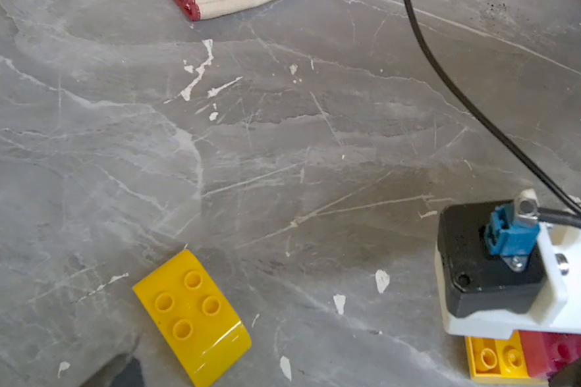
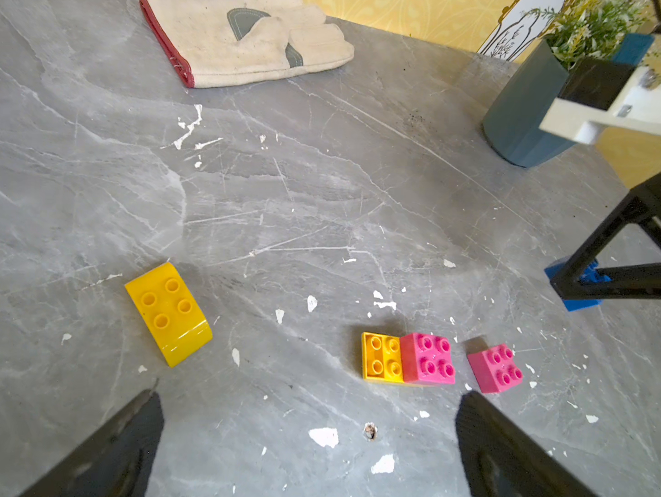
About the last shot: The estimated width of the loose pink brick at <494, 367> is 3.6 centimeters.
